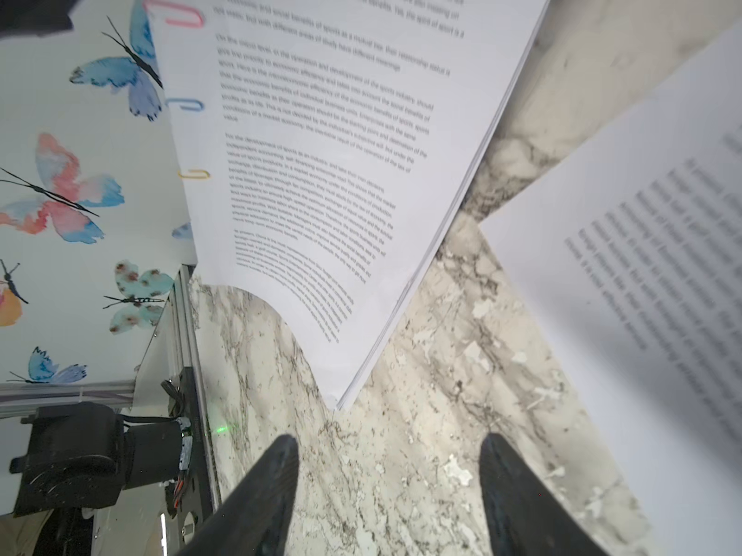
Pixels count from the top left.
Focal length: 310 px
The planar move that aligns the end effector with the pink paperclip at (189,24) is 11.8 cm to the left and 13.1 cm up.
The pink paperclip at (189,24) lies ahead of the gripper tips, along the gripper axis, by 16.9 cm.
